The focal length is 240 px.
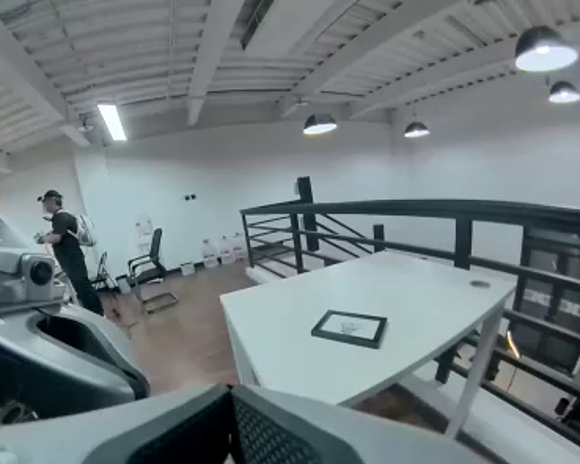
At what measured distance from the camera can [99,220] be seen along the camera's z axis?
3.185 meters

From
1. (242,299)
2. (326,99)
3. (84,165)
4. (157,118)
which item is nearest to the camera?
(242,299)

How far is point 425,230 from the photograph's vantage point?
17.487ft

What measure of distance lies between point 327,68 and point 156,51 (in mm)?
2335

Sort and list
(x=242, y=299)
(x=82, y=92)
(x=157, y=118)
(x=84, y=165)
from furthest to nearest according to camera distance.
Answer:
(x=157, y=118) > (x=84, y=165) > (x=82, y=92) > (x=242, y=299)

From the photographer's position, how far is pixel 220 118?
420.7cm

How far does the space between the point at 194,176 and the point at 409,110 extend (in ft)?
17.145

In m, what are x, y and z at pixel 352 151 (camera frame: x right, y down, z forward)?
(1.455, -1.819, 5.479)

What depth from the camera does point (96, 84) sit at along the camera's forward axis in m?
2.096

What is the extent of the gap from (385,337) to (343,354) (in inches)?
4.19

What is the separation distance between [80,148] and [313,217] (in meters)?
4.126

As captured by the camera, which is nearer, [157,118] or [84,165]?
[84,165]

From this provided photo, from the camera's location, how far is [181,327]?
210.7cm

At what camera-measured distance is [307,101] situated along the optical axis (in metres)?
3.958

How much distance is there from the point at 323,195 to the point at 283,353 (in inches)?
191.99

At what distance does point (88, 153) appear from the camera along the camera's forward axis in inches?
121.22

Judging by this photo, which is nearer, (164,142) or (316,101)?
(164,142)

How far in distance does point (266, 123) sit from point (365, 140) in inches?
96.26

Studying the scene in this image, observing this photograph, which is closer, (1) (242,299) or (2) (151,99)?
(1) (242,299)

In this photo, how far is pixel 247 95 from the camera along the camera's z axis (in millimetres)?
3818

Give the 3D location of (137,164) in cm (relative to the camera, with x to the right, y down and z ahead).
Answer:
(-257.6, -127.6, 355.5)

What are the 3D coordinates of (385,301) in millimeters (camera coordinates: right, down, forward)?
(267, 181, 634)

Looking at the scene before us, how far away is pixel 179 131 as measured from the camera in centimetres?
388.2
